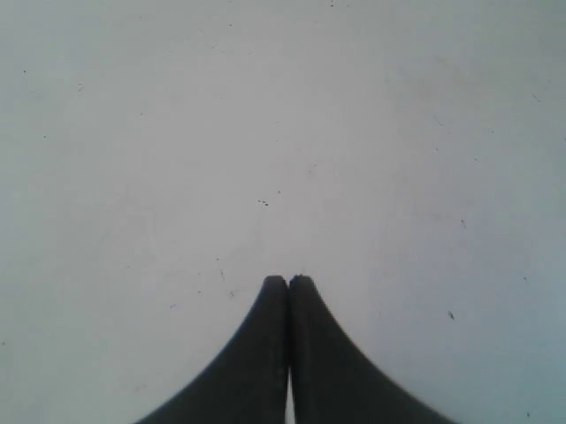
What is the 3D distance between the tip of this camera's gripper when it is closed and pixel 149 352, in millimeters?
168

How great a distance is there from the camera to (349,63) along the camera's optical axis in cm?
47.0

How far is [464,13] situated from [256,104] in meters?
0.30

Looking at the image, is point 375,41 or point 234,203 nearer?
point 234,203

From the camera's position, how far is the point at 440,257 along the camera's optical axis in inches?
11.74

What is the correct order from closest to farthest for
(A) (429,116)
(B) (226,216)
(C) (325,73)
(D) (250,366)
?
(D) (250,366) < (B) (226,216) < (A) (429,116) < (C) (325,73)

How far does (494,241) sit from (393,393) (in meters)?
0.28

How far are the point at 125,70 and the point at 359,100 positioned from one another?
24.7 cm

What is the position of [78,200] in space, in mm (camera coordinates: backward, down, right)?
(-338, 7, -157)

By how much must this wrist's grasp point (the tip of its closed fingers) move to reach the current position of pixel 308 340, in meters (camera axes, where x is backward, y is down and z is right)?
(0.036, -0.003, 0.003)

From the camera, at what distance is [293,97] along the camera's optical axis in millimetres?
430

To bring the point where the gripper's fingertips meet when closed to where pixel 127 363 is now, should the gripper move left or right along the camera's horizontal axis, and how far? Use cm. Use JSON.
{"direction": "left", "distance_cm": 8.9}

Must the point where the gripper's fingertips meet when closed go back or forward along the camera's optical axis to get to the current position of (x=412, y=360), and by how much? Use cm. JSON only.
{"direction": "forward", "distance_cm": 12.8}

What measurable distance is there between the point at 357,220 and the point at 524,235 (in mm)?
117

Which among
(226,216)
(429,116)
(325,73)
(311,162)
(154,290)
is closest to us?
(154,290)

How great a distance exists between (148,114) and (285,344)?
366 mm

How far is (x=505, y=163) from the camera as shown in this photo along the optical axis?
365 millimetres

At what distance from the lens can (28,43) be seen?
19.50 inches

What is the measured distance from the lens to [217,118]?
409 millimetres

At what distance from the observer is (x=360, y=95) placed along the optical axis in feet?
1.42

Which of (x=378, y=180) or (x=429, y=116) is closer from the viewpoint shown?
(x=378, y=180)

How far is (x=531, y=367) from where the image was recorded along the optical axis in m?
0.24

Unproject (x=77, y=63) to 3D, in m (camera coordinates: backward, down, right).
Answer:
(-0.471, -0.139, -0.219)

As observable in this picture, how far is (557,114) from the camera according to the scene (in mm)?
410

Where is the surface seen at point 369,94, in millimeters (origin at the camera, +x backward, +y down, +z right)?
(-433, -98, 87)

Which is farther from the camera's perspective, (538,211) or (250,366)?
(538,211)
